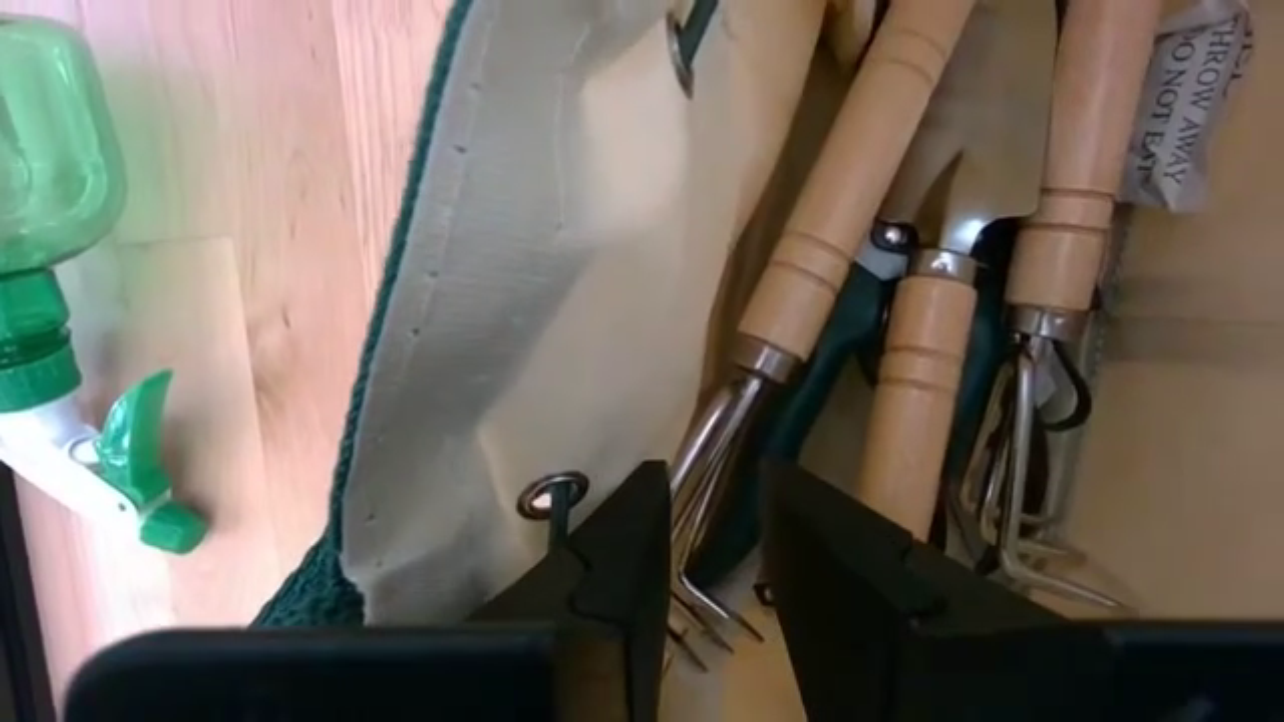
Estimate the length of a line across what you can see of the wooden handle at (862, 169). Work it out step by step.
Real size ~ 1.5 cm
Edge pixels: (823, 150), (890, 182)
Apparent size = sqrt((890 - 823)**2 + (182 - 150)**2) = 74 px
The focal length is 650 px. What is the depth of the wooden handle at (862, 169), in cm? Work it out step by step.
Distance from the camera = focal length * real size / apparent size = 650 * 1.5 / 74 = 13.2 cm
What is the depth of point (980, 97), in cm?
13.8
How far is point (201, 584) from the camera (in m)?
0.239
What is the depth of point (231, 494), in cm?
23.2
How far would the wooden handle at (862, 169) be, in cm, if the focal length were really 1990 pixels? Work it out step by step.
Distance from the camera = focal length * real size / apparent size = 1990 * 1.5 / 74 = 40.3 cm
